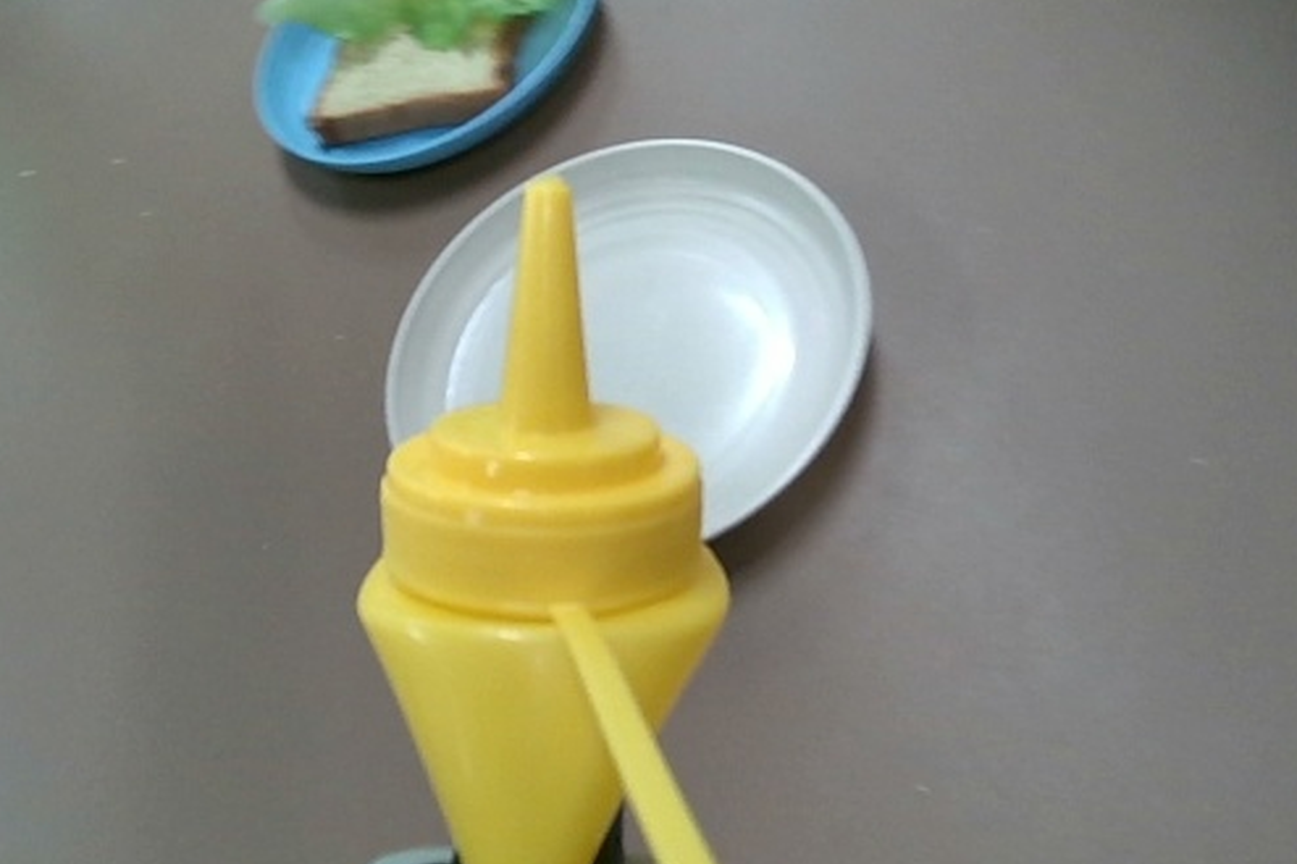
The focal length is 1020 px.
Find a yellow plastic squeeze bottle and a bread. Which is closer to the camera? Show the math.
Yellow plastic squeeze bottle: at (542, 497), depth ~ 11.2 cm
Bread: at (395, 82), depth ~ 52.5 cm
Comparison: 11.2 < 52.5
Closer to the camera: yellow plastic squeeze bottle
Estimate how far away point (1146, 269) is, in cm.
37.2
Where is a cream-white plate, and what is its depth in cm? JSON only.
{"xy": [720, 271], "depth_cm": 42.2}
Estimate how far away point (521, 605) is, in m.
0.111
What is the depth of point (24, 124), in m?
0.670
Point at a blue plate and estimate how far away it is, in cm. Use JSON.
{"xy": [295, 61], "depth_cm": 56.4}
